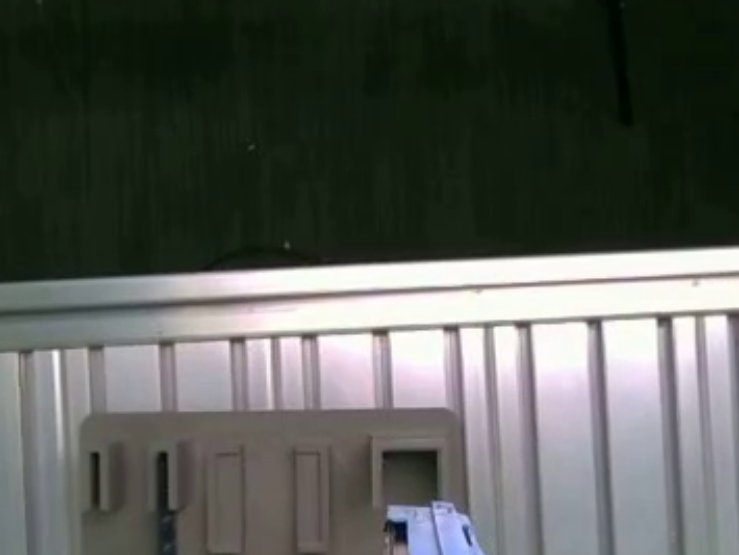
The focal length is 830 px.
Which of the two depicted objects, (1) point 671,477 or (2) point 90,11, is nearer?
(1) point 671,477

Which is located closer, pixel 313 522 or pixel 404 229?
pixel 313 522

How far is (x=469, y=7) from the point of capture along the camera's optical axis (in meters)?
1.323

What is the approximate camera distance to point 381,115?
1.310 metres

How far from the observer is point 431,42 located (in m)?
1.319

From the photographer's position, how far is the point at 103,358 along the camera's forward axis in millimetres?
459

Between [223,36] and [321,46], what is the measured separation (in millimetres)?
154

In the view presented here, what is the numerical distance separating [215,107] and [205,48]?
9.4cm

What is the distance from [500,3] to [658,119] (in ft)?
1.013

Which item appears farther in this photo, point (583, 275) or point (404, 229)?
point (404, 229)

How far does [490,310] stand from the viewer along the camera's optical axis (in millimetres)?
458

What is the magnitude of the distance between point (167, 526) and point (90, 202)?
0.969m

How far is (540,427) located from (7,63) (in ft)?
3.862

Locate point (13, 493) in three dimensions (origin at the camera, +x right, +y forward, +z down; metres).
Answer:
(-0.197, 0.452, 0.120)

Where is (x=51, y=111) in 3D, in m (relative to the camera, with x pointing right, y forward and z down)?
(-0.497, 1.323, -0.258)

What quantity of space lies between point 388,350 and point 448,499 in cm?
8.8

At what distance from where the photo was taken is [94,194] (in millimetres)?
1309

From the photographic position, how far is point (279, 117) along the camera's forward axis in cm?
131.3

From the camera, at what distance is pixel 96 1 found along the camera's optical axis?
4.385 feet

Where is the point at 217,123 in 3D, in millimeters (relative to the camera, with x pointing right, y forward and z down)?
(-236, 1315, -238)

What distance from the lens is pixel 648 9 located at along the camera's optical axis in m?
1.320
